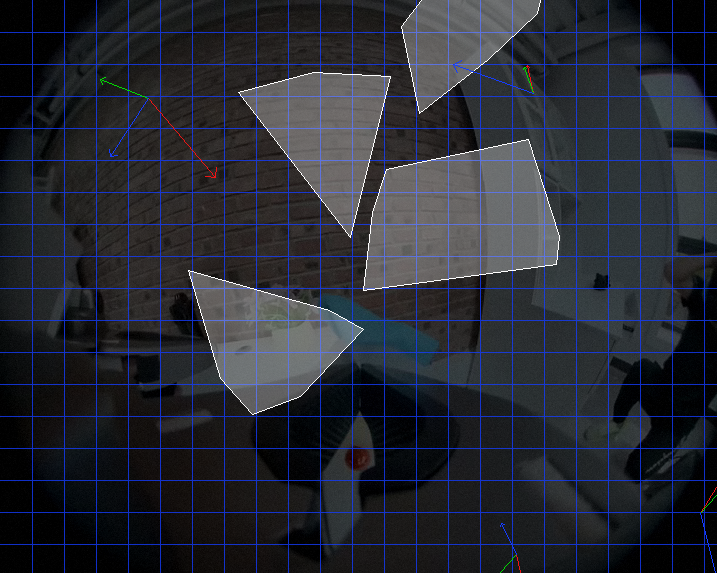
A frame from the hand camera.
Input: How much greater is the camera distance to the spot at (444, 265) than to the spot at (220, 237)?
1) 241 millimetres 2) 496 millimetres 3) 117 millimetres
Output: 1
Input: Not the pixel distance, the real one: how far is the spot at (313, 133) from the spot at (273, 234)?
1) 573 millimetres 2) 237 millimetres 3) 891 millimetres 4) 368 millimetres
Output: 4
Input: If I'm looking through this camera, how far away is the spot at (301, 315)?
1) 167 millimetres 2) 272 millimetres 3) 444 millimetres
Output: 3
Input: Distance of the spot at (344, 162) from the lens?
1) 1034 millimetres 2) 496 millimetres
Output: 2
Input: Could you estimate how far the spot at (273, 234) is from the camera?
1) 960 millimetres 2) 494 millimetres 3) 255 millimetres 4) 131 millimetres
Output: 2
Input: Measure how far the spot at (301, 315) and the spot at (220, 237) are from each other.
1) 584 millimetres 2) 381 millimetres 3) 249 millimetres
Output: 2
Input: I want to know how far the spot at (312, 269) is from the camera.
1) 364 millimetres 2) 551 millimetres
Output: 2
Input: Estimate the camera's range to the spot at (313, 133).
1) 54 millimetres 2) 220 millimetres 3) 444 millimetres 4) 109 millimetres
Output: 3
